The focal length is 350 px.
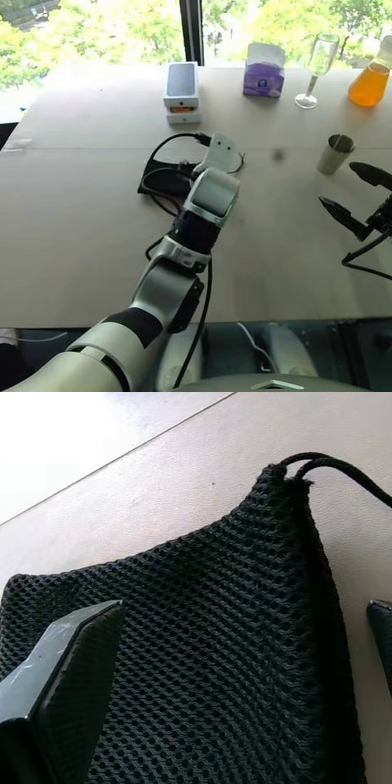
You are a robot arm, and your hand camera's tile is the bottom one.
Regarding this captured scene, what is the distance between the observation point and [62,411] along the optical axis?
194mm

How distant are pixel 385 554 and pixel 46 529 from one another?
0.520 feet

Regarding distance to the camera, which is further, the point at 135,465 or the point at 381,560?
the point at 135,465

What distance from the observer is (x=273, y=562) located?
9.9 cm

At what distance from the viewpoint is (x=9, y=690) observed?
6.1 centimetres

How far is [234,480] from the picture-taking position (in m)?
0.136

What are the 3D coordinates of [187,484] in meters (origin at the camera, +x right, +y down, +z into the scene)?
(-0.003, -0.043, 0.148)

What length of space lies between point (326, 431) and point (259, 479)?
0.037 metres

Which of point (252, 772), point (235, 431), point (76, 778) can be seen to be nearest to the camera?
point (76, 778)

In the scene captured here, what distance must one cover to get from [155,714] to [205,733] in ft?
0.063

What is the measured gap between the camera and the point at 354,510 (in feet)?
0.362

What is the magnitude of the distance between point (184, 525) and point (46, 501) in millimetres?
89

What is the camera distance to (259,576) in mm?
104

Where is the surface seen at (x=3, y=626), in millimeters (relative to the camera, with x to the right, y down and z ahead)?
(-80, 16, 151)

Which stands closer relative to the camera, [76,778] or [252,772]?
[76,778]

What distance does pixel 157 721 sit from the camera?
0.381 ft

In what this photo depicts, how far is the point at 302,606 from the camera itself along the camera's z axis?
0.093 meters

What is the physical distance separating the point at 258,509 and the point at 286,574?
2.1cm

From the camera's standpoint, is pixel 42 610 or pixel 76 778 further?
pixel 42 610

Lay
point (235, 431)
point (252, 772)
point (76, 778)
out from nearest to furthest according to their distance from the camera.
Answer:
point (76, 778) < point (252, 772) < point (235, 431)

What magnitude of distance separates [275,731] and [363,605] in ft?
0.148

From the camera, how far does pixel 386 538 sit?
103 millimetres

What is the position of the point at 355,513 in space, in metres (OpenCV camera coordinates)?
(0.051, -0.024, 0.110)
